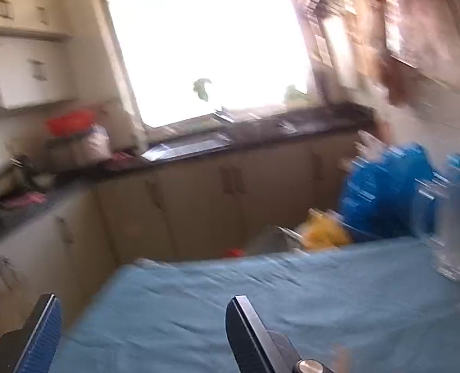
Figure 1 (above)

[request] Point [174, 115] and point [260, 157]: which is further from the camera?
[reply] Point [174, 115].
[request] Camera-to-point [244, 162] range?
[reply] 1.52 m.
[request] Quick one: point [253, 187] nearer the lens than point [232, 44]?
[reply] Yes.
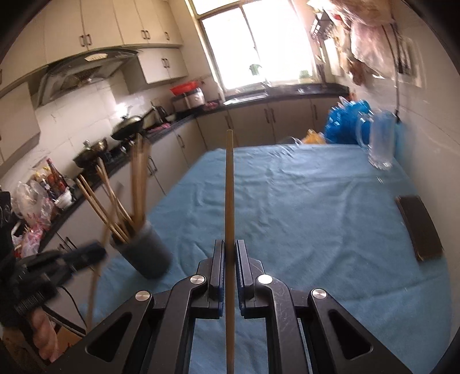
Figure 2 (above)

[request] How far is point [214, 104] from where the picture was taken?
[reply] 1.70 m.
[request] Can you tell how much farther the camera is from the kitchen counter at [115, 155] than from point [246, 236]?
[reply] 0.82 m.
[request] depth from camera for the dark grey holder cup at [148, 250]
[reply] 0.26 m.
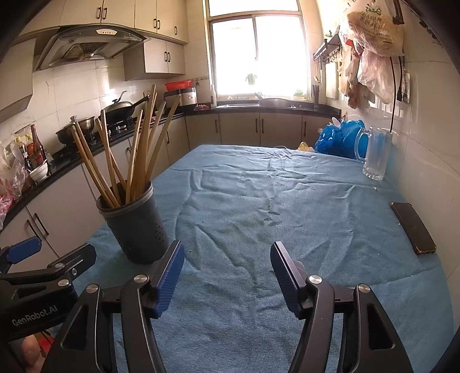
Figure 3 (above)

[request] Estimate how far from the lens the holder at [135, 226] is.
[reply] 0.19 m.
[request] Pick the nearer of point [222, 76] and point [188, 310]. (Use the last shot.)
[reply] Point [188, 310].
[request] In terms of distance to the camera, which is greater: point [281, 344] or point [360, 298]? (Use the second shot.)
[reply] Point [360, 298].
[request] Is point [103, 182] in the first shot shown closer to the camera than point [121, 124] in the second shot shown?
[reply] No.
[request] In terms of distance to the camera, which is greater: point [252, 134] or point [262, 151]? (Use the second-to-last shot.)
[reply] Point [252, 134].
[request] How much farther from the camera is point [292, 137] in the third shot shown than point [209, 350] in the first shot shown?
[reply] 0.99 m.
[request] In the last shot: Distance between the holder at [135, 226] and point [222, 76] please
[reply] 2.24 m.
